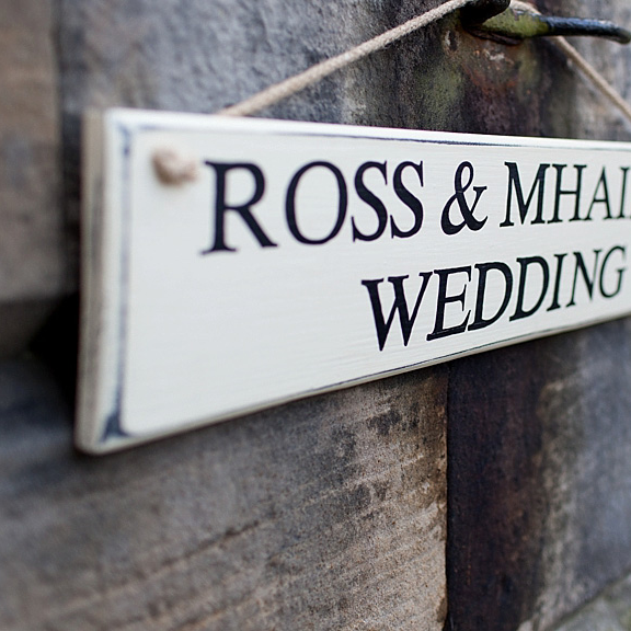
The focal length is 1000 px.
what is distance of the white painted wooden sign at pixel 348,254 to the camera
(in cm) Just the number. 41.0
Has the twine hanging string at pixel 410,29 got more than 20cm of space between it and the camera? yep
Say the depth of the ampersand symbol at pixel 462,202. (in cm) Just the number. 45.6
